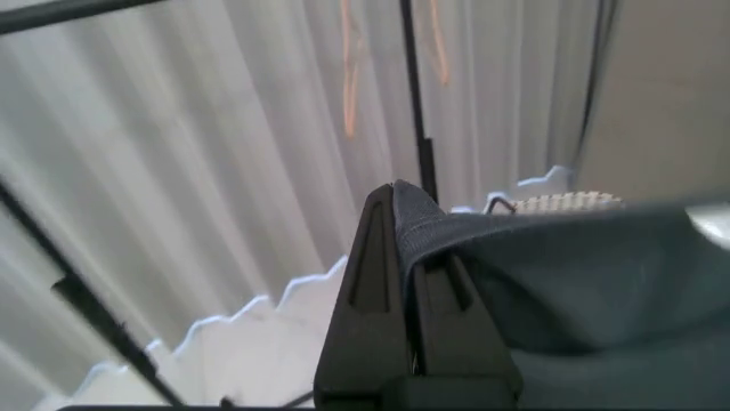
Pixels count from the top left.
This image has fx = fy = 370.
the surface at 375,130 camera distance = 134 cm
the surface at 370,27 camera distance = 119 cm
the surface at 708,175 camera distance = 122 cm
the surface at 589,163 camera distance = 160 cm
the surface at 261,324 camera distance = 143 cm
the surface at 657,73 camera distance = 126 cm
